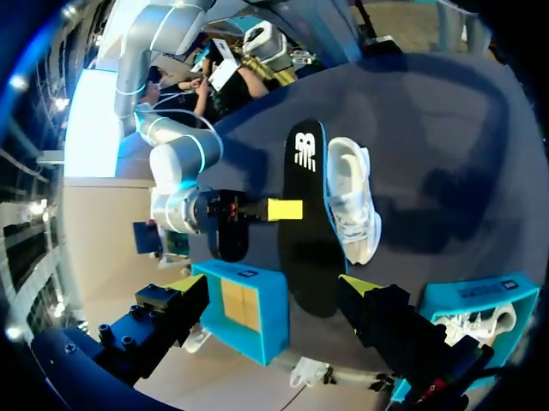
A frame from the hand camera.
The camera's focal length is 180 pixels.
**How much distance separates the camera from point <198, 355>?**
The camera is 1.472 metres from point <198, 355>.

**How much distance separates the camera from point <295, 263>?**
Point <295, 263> sits about 0.219 metres away.

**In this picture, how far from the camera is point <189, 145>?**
The depth is 0.337 metres.

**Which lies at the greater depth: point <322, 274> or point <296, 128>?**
Probably point <296, 128>.

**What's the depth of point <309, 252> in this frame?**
It's about 0.206 metres away.

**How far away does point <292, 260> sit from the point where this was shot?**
0.223 metres from the camera.

